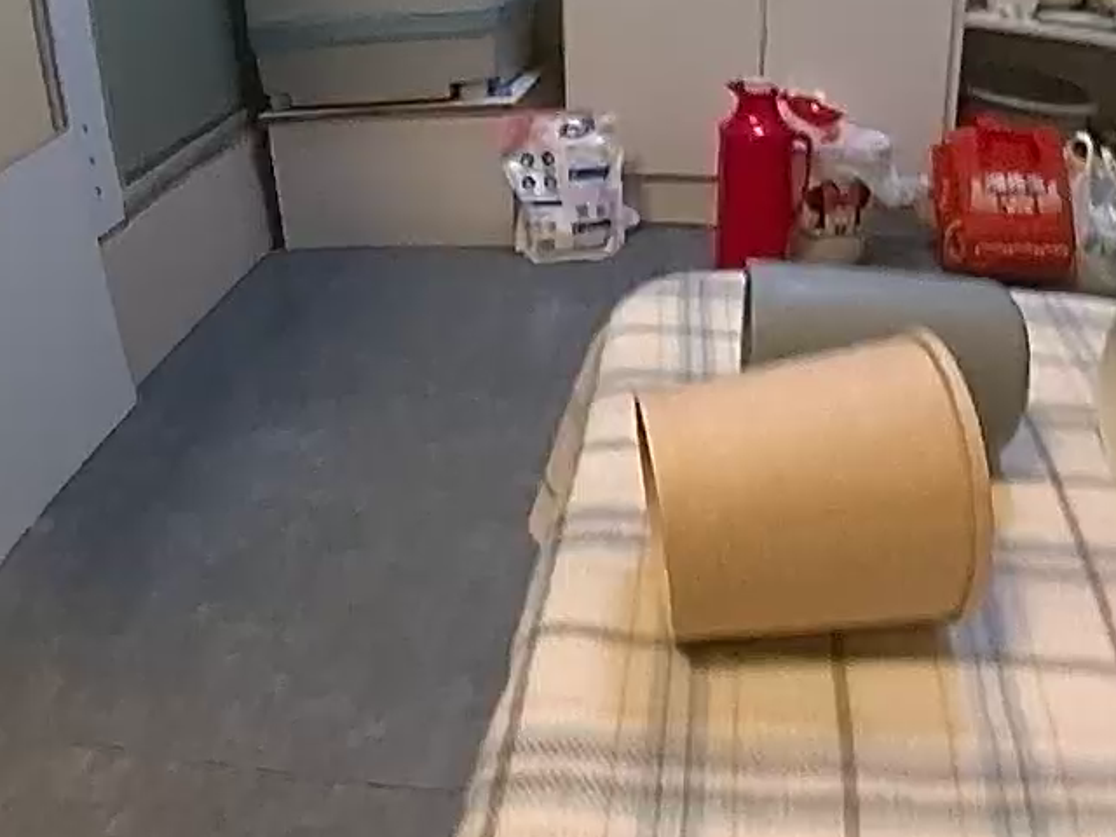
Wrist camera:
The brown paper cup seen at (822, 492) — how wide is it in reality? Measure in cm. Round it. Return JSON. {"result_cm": 9}
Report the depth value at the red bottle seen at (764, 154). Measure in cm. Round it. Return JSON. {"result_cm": 156}
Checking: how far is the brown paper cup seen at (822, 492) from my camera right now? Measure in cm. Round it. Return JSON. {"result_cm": 28}
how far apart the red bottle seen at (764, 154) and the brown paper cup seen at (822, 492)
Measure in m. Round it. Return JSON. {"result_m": 1.42}
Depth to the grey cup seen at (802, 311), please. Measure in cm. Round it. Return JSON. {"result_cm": 36}
